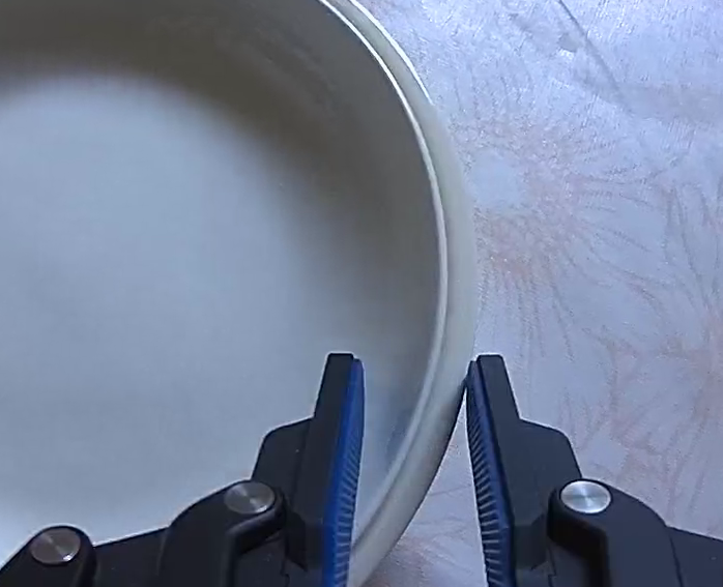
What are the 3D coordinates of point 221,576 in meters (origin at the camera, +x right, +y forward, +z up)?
(-0.016, 0.068, -0.033)

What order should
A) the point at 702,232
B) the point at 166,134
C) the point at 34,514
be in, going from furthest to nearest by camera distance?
the point at 702,232 > the point at 166,134 > the point at 34,514

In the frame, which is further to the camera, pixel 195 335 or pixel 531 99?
pixel 531 99

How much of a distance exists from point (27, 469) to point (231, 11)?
0.122 m

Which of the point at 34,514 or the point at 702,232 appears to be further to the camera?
the point at 702,232

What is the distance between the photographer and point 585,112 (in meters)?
0.180

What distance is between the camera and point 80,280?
147mm

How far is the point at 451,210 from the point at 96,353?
0.090 m

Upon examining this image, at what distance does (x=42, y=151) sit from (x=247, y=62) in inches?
2.35

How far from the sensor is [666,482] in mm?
154

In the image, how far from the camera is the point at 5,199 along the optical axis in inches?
5.80

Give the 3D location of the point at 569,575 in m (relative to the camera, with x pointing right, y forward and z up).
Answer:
(0.024, 0.070, -0.035)

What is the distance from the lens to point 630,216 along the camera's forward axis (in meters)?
0.172

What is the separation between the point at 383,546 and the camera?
112mm

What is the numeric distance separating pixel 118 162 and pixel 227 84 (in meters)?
0.034

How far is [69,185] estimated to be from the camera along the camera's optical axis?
0.492ft

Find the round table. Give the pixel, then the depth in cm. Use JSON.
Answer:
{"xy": [667, 88], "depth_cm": 18.4}

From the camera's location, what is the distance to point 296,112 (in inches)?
5.73
